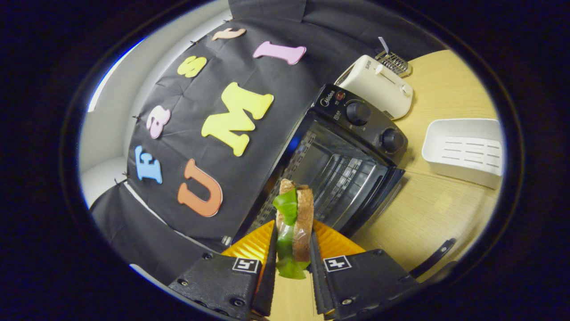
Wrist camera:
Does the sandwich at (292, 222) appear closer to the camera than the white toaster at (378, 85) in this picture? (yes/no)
Yes

